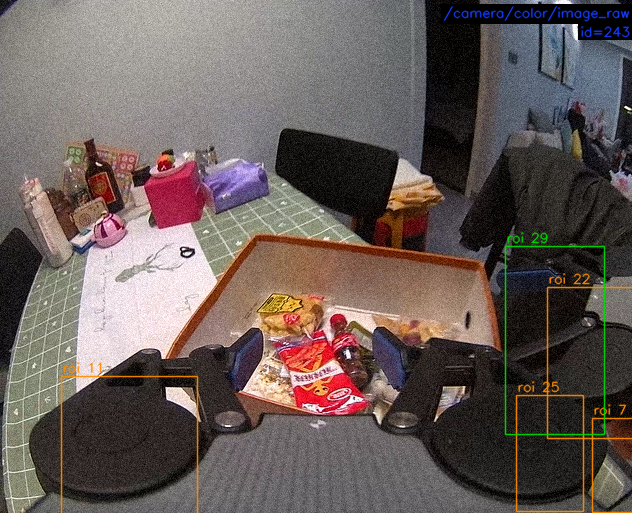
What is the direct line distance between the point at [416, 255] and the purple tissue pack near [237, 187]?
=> They're about 489 mm apart.
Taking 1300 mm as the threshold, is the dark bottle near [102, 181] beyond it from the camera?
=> no
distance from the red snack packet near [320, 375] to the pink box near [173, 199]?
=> Around 539 mm.
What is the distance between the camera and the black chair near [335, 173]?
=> Close to 721 mm.
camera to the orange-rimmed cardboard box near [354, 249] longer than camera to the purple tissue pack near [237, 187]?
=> no
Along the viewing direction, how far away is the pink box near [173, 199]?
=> Close to 613 mm.
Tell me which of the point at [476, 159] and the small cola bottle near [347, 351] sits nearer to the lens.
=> It looks like the small cola bottle near [347, 351] is nearer.
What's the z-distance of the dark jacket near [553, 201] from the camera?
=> Estimated at 489 mm.
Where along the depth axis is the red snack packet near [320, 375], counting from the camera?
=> Depth: 277 mm.
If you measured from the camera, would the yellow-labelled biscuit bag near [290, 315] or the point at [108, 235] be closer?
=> The yellow-labelled biscuit bag near [290, 315].
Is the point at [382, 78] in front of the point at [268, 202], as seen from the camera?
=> no
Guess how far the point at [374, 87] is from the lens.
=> Around 1062 mm.
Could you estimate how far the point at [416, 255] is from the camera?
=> Maybe 334 mm.
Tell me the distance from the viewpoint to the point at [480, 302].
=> Around 290 mm.
